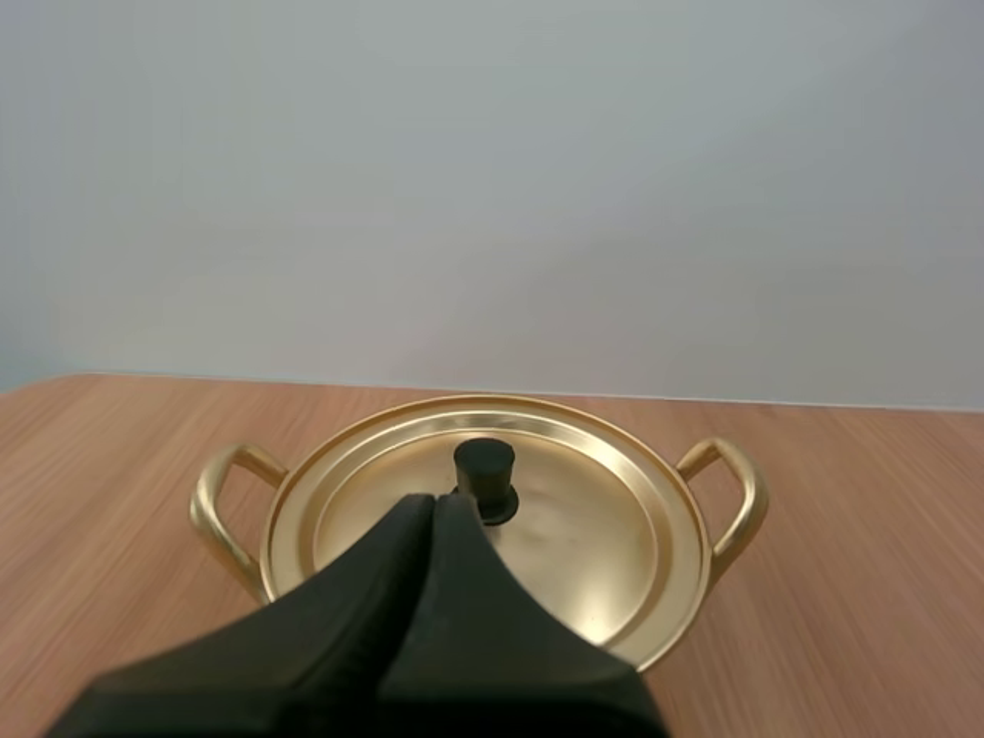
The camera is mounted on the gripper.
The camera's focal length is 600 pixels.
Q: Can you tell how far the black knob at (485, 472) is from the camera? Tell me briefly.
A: The camera is 21.3 cm from the black knob at (485, 472).
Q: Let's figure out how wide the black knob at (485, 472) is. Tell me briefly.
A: 2.0 cm
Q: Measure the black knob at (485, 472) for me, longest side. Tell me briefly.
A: 3.2 cm or so.
